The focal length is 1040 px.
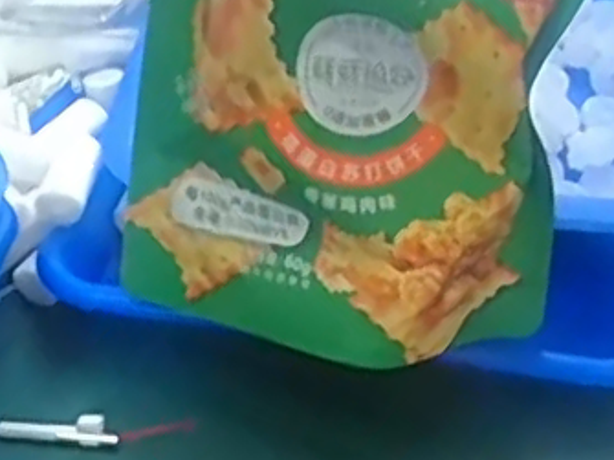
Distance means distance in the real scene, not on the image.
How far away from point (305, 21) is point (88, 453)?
170 mm

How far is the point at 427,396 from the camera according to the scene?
38.2cm

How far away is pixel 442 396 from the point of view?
382mm

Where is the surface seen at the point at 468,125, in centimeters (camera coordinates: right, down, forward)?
(5.2, -3.4, 33.4)

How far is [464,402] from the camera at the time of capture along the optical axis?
38.1 centimetres

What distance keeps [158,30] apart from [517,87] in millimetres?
126

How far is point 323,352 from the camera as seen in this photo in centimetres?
35.4

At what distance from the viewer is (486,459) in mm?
382

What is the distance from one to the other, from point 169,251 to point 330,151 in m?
0.079

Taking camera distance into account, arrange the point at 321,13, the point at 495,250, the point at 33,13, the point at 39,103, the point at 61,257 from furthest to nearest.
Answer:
1. the point at 33,13
2. the point at 39,103
3. the point at 61,257
4. the point at 495,250
5. the point at 321,13

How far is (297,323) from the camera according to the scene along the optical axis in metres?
0.356

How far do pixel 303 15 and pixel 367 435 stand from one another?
0.154 m

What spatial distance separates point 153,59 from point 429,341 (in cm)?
13.8

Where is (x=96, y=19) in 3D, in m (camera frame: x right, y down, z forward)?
(-0.107, -0.107, 0.524)

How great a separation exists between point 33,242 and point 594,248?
0.746 ft

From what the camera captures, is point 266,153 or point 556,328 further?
point 556,328

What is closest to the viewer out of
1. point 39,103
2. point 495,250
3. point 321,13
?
point 321,13

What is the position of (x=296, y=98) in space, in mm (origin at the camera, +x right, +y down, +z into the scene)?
(-4, -43, 334)

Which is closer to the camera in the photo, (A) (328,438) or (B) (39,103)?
(A) (328,438)

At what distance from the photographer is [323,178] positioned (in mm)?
339

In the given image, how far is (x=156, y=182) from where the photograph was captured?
0.377 metres

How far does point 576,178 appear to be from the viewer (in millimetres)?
443
